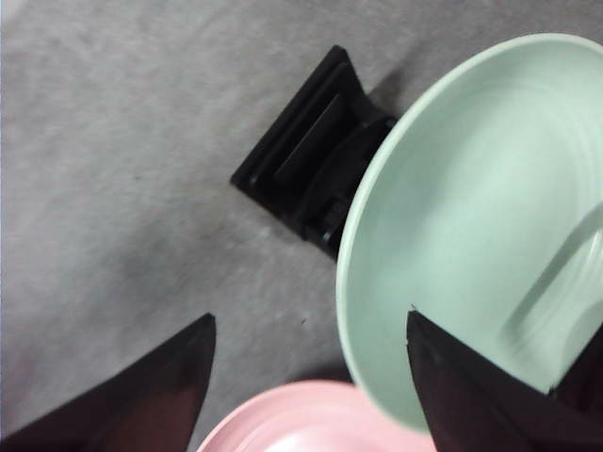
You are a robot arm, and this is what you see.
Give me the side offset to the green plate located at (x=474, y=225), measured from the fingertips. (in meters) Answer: Estimate: 0.082 m to the right.
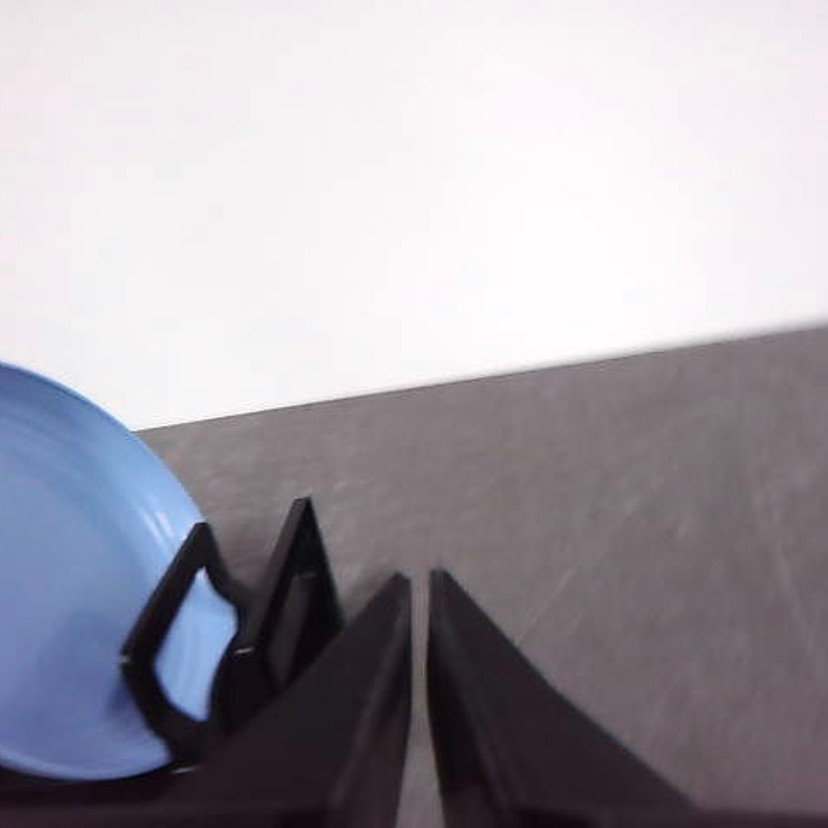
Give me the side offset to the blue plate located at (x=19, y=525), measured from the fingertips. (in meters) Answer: Estimate: 0.180 m to the left.
